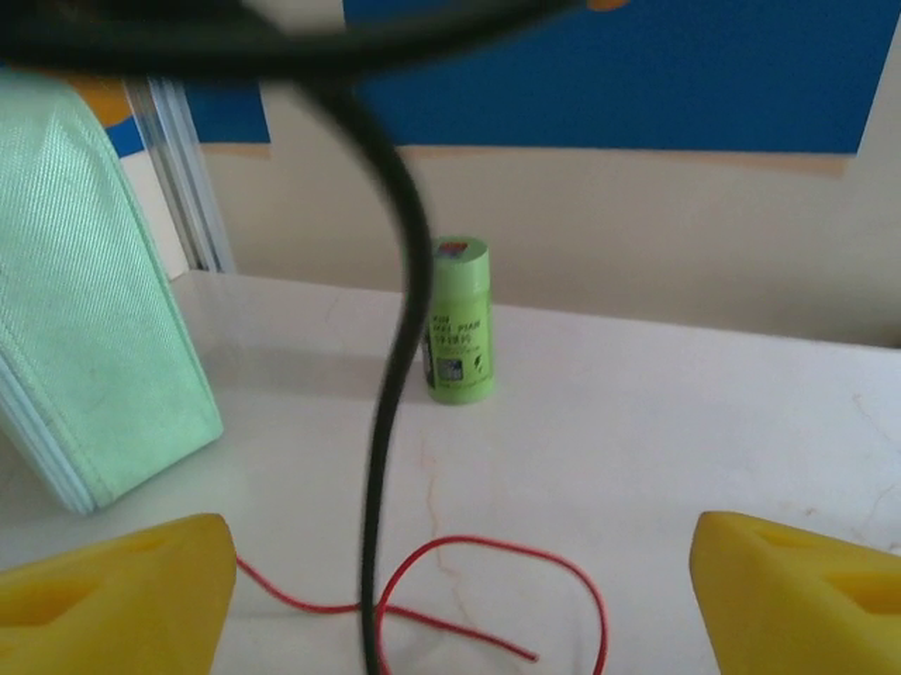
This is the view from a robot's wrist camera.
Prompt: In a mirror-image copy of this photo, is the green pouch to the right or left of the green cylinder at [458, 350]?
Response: Right

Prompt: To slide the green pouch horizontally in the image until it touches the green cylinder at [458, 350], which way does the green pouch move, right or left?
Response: Right

